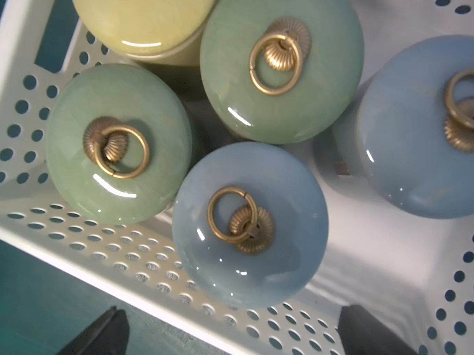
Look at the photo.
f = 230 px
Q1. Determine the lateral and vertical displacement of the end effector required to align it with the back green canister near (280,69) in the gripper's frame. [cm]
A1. right by 2.2, up by 8.9

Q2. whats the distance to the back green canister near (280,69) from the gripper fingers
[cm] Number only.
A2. 10.7

